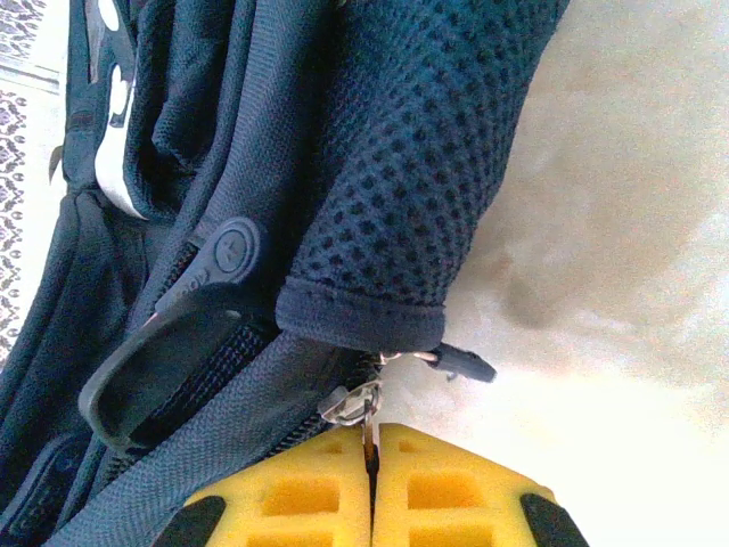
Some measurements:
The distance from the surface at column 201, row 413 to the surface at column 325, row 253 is 4 cm.
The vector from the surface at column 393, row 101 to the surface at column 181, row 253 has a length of 6 cm.
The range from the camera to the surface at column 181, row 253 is 10 cm.
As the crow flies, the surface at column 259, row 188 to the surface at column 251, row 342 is 3 cm.
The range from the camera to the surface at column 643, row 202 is 11 cm.
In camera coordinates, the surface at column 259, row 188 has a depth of 8 cm.
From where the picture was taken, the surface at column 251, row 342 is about 8 cm away.
